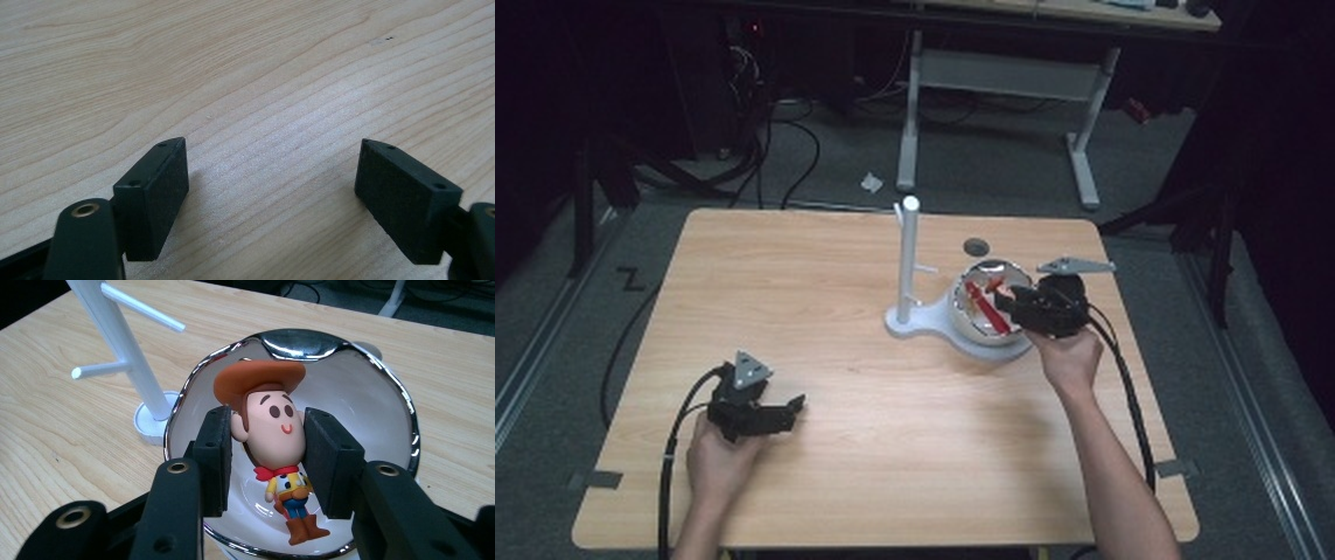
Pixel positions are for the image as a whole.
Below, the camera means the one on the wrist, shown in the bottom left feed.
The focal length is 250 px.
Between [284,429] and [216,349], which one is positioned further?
[216,349]

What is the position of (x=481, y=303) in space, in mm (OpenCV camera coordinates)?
(1250, -618, 1349)

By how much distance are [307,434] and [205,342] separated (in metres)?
0.277

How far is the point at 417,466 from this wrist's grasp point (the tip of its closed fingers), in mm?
69

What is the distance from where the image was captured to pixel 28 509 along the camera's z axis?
0.733ft

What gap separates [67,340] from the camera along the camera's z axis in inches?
15.12

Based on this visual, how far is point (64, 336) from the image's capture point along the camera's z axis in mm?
391

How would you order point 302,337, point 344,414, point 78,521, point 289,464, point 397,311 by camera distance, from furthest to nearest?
1. point 397,311
2. point 344,414
3. point 302,337
4. point 289,464
5. point 78,521

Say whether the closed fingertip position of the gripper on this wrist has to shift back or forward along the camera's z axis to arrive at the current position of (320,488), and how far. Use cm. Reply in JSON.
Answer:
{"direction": "back", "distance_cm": 2.7}

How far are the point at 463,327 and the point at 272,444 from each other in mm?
1653

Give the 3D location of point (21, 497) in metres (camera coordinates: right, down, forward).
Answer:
(-0.207, 0.071, 0.231)

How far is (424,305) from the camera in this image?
1394mm

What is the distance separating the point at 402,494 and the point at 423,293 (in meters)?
1.866

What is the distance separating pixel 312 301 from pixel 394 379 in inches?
62.03

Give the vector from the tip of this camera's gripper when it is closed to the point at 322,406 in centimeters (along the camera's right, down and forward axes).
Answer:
(4.6, -1.6, 7.2)

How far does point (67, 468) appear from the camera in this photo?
244 millimetres

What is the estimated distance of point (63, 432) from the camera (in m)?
0.273

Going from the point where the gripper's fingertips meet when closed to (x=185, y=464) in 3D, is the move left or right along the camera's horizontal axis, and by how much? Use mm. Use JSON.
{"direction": "left", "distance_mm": 26}

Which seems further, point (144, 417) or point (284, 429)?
point (144, 417)

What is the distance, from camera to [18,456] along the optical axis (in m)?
0.261

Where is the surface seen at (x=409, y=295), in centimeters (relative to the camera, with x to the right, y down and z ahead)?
(94.1, -72.1, 146.1)

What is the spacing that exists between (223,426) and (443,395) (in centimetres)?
25.1

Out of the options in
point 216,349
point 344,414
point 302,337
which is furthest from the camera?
point 216,349

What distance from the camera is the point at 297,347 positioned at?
5.16 inches

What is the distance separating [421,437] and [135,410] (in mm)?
283

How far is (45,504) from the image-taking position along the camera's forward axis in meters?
0.224

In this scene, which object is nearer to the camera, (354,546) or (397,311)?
(354,546)
